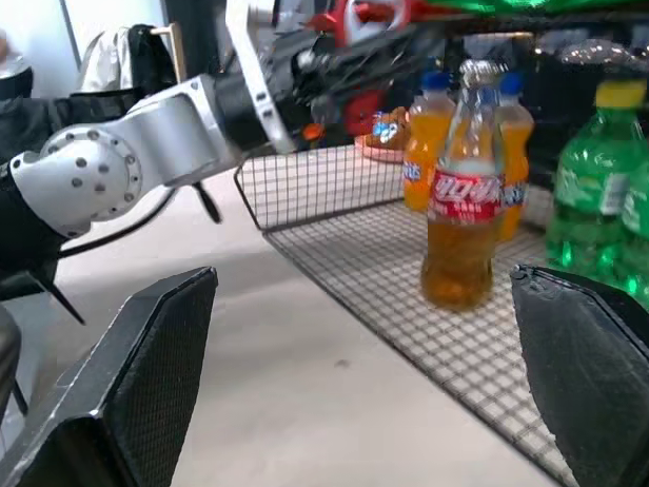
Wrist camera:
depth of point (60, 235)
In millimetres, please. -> Roughly 258mm from the viewpoint.
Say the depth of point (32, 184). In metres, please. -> Somewhere near 0.237m.
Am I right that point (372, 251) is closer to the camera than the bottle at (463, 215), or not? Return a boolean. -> false
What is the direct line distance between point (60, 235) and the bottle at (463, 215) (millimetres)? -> Straight line: 267mm.
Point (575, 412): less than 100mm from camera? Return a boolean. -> true
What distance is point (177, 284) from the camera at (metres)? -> It's roughly 0.085m from the lens.
